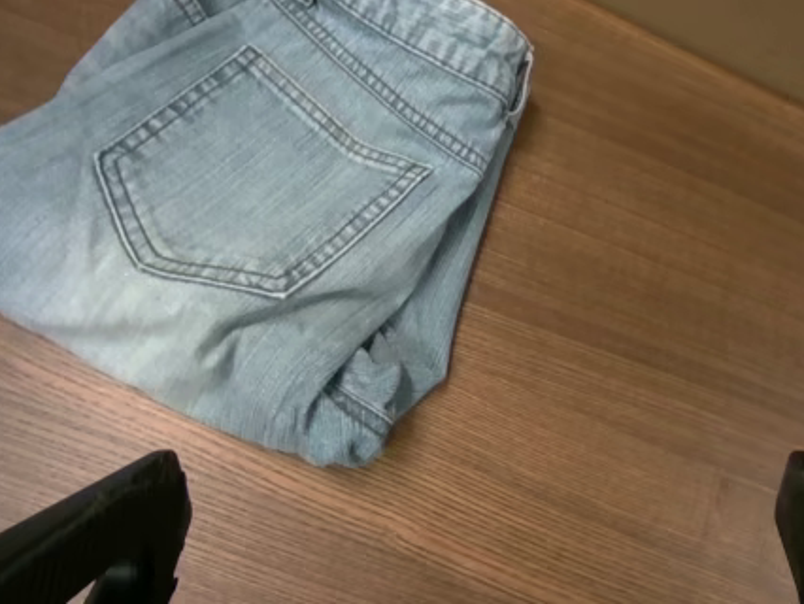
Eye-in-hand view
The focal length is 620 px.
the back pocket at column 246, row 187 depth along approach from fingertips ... 22.0 centimetres
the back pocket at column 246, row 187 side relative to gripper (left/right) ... Left
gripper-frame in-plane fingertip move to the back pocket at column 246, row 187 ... 12.0 centimetres left, 2.7 centimetres down
